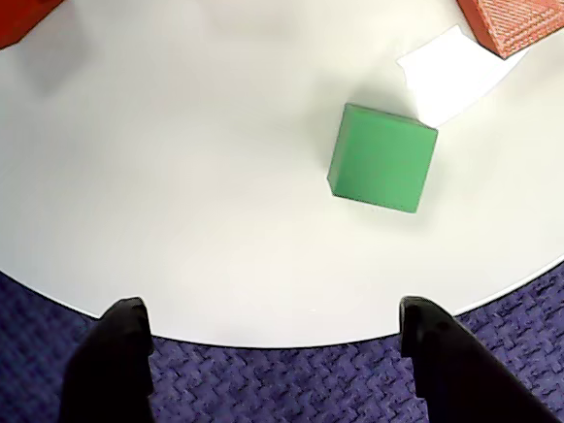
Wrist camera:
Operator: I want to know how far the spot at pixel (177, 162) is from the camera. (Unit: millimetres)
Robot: 159 millimetres
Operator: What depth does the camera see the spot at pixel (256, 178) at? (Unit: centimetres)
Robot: 16.1 centimetres
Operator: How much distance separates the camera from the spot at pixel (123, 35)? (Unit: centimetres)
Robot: 14.3 centimetres
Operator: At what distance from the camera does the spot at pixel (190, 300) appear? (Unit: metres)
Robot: 0.175 metres
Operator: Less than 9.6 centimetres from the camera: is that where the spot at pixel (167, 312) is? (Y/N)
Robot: N
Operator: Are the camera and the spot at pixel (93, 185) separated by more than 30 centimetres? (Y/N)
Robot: N
